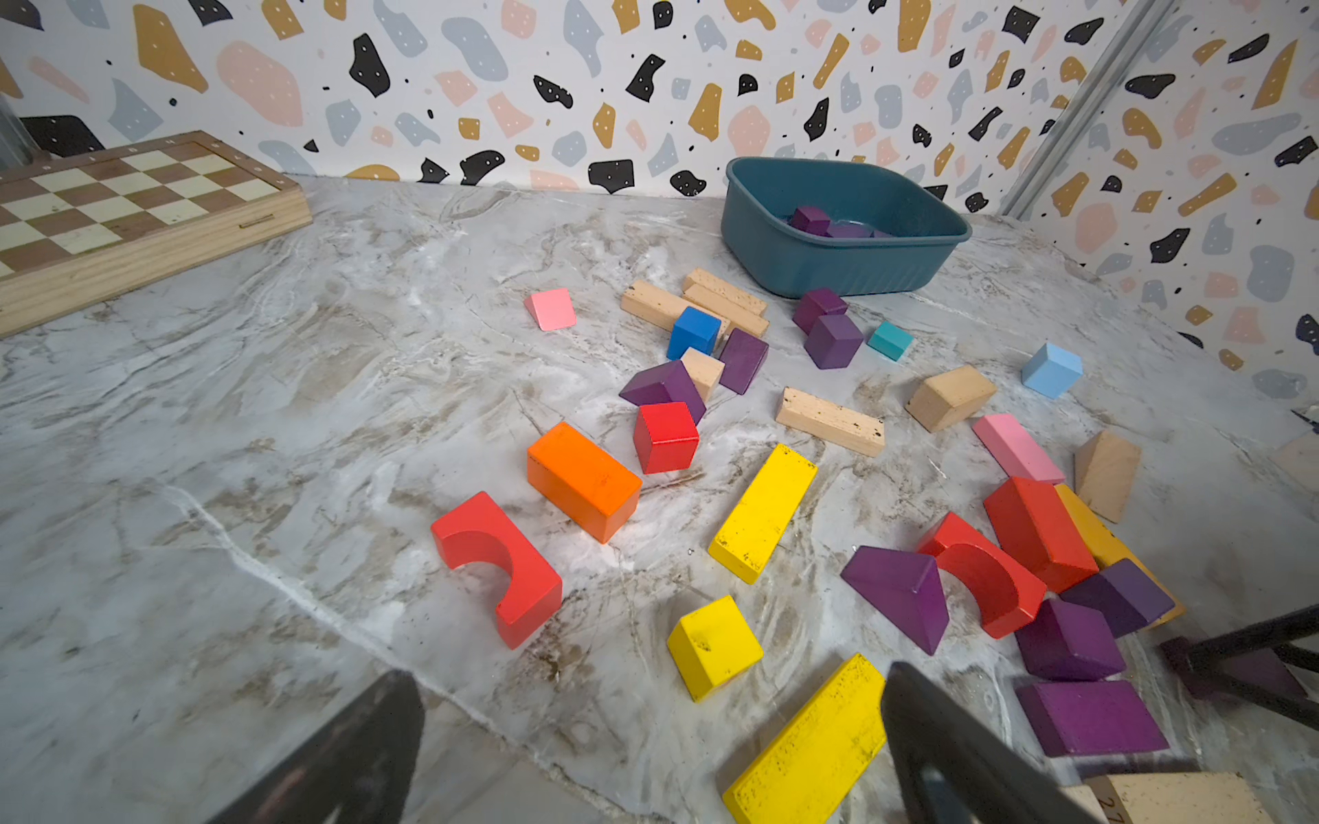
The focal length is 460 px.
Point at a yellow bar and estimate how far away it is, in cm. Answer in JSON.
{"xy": [749, 536], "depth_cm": 24.6}
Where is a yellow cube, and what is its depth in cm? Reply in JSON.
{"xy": [716, 650], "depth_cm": 19.2}
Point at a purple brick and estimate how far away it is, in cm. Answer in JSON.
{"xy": [895, 579], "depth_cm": 23.9}
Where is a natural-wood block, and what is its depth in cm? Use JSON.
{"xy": [1110, 456], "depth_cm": 34.5}
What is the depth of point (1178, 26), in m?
0.585
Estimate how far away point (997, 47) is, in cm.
58.4
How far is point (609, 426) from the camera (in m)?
0.295
